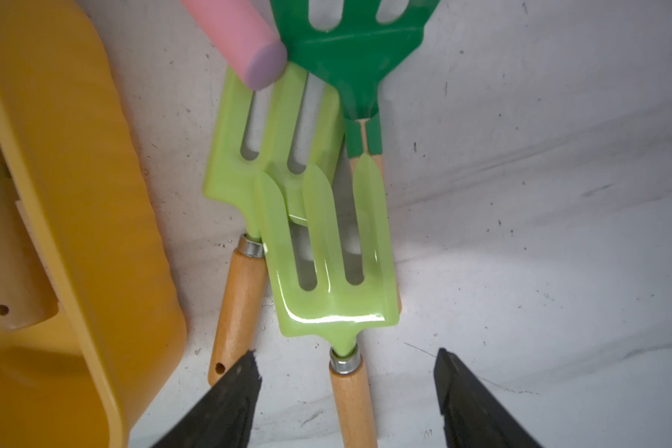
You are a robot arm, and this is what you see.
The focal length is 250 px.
Is the gripper pointing at the dark-green rake seen at x=349, y=42 tightly enough, meaning within 2 inches?
no
What is the forward (approach-axis) distance from the jaw tips to the dark-green rake seen at x=349, y=42, in inches?
about 3.2 inches
